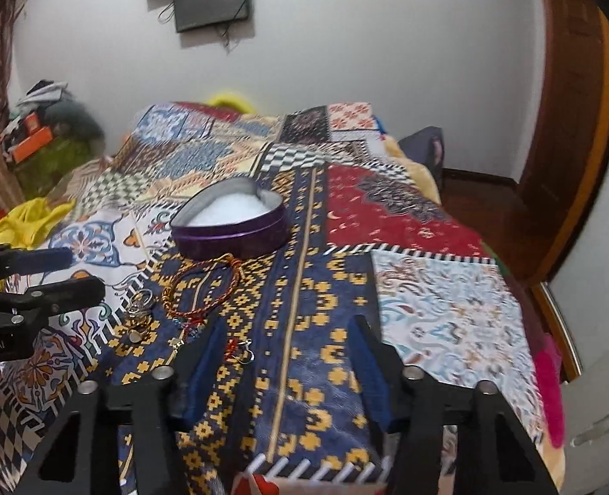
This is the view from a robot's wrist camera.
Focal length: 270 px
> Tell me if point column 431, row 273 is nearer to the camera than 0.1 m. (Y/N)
N
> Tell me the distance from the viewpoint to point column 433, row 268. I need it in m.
It's 0.189 m away.
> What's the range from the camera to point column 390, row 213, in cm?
Roughly 24.5 cm.
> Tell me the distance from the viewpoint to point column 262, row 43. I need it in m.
Its depth is about 1.076 m.
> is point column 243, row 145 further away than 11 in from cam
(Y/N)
Y
